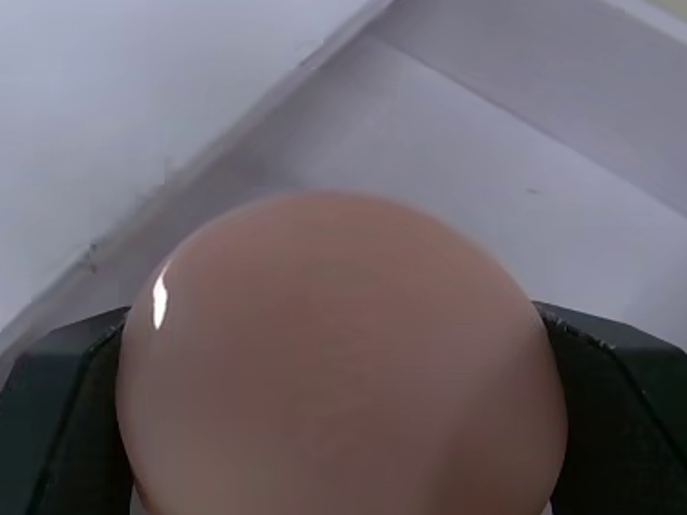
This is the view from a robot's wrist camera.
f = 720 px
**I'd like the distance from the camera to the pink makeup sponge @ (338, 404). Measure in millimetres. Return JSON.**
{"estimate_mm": 76}

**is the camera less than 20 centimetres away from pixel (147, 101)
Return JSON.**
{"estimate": true}

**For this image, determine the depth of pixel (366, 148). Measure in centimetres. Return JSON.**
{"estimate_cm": 17.0}

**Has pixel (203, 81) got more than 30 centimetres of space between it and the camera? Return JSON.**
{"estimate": false}

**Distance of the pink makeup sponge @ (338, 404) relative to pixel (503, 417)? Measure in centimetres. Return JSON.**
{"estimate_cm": 1.8}

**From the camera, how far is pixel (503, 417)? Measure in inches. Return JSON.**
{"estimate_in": 3.2}

